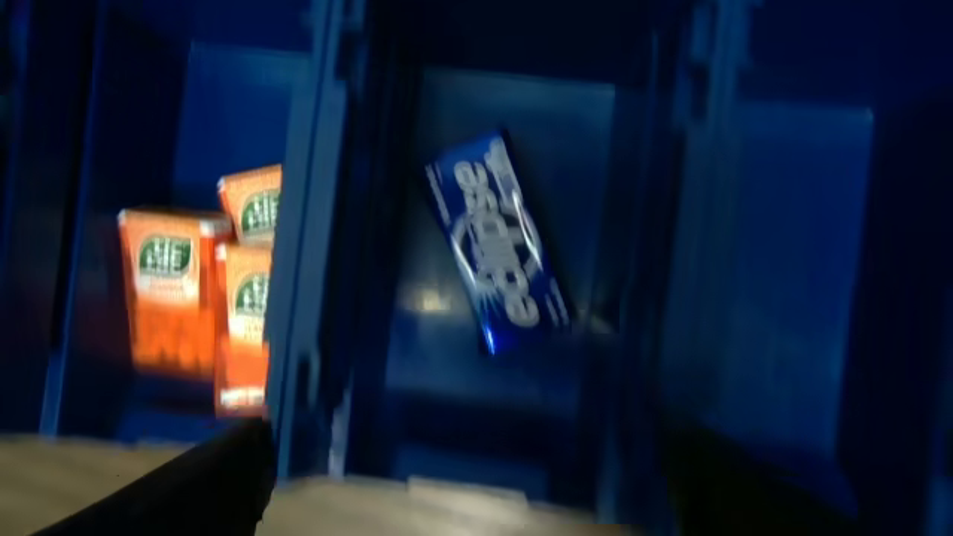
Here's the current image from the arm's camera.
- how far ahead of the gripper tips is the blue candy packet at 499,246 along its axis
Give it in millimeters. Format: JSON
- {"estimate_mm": 93}
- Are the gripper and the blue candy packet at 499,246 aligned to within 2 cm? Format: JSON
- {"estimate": true}
